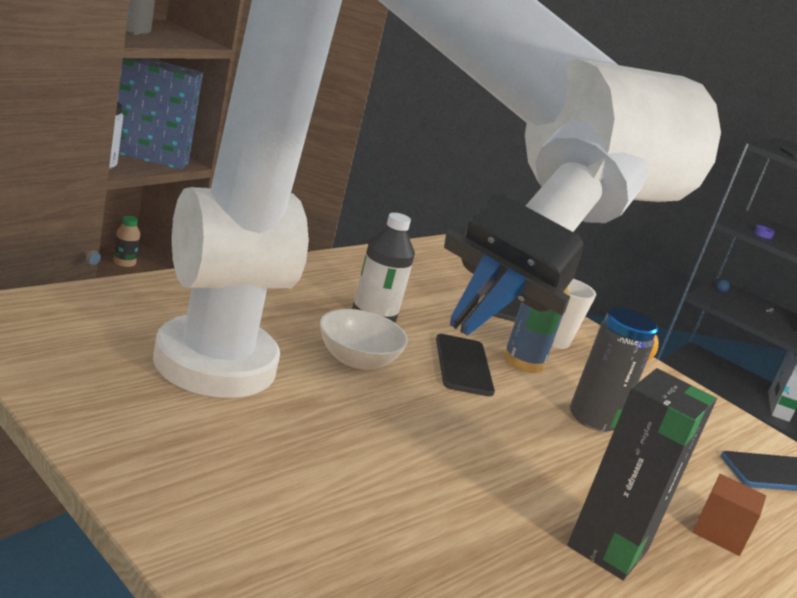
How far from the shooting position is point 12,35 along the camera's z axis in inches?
58.05

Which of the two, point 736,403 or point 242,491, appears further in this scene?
point 736,403

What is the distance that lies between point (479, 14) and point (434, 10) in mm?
41

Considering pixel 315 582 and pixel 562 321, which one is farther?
pixel 562 321

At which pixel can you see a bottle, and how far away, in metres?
[386, 269], 1.266 metres

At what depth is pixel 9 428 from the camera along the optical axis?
935mm

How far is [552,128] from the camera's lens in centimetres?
77.3

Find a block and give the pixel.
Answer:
(730, 514)

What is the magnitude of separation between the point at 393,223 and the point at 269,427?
369mm

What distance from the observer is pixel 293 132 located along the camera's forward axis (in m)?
0.94

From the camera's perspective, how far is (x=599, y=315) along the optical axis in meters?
3.87

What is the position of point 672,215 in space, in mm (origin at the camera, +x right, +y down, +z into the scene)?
(1089, -331, 3700)

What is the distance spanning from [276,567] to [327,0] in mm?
520

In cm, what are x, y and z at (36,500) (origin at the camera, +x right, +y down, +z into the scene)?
(-77.0, 42.8, 198.1)

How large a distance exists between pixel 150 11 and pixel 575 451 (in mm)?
1195

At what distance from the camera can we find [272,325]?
1227 millimetres

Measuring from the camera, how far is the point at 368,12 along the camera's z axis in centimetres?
181.4

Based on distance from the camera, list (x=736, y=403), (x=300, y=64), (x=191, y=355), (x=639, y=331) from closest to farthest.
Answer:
(x=300, y=64), (x=191, y=355), (x=639, y=331), (x=736, y=403)

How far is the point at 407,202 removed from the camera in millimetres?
3551
